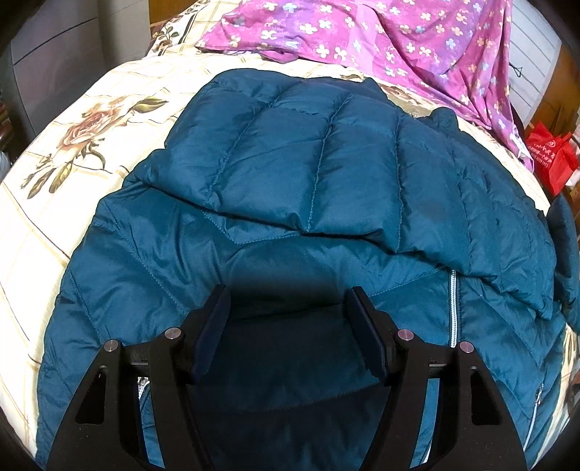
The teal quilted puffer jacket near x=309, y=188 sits 5in from the camera.
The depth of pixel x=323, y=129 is 6in.
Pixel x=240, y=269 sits 5in from the camera.
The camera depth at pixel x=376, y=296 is 5in.
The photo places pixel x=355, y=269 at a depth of 5in.
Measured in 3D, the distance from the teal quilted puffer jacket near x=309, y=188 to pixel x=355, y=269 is 2in.
